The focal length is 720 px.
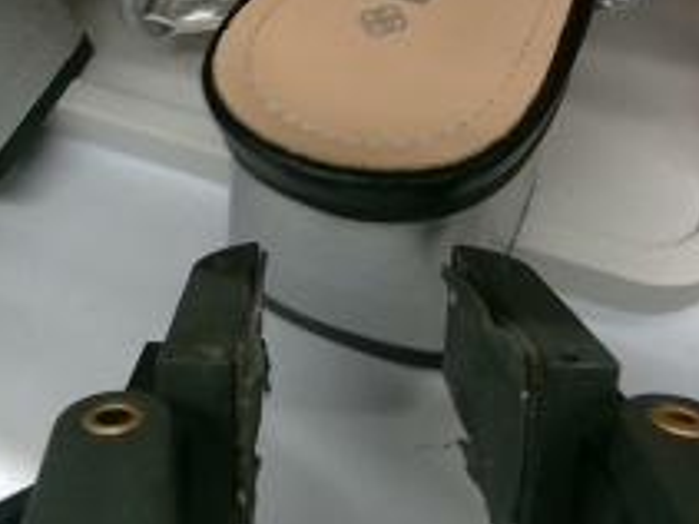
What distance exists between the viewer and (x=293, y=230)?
0.12 m

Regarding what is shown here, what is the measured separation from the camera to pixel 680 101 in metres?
0.17

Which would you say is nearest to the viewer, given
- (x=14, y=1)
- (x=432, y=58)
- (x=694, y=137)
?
(x=432, y=58)

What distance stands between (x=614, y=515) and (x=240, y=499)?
0.120ft

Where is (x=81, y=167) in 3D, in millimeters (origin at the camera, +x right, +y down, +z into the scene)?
(-67, -23, 174)

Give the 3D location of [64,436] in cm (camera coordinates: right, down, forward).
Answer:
(-2.6, 1.6, 6.4)

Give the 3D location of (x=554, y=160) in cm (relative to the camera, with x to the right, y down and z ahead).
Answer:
(4.5, -2.2, 16.3)

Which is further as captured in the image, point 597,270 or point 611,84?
point 611,84

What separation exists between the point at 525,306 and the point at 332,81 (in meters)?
0.05

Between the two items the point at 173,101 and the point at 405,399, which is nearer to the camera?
the point at 405,399

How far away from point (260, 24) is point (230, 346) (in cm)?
6.3

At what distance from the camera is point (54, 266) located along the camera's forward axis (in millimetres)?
160

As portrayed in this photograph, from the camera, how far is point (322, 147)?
3.94 inches

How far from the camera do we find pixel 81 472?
0.194ft

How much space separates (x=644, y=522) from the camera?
63mm

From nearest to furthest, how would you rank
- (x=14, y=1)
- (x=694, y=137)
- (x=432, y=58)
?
(x=432, y=58) < (x=14, y=1) < (x=694, y=137)

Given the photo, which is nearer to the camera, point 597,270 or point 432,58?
point 432,58

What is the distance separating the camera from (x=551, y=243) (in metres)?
0.15

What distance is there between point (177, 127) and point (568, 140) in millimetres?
89

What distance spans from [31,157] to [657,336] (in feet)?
0.49

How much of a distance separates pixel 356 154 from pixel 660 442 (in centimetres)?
5.3

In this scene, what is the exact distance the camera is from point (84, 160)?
17.5 centimetres

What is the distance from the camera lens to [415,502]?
0.14m
